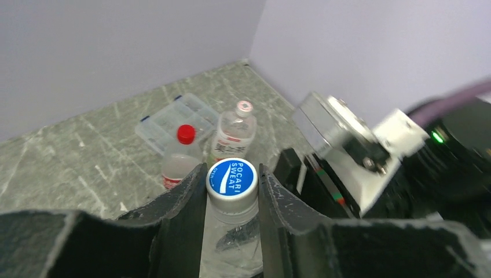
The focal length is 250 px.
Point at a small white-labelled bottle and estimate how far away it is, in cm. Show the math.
Pixel: (237, 121)
Opposite edges: (217, 129), (251, 141)
Size in pixels = sqrt((251 - 217)**2 + (141 - 129)**2) = 36 px
Real size ~ 7.6 cm
Distance = focal length * real size / size in pixels = 250 * 7.6 / 36 = 52.8 cm
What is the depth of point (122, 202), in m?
0.541
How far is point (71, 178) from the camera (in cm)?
54.3
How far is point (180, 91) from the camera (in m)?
0.782
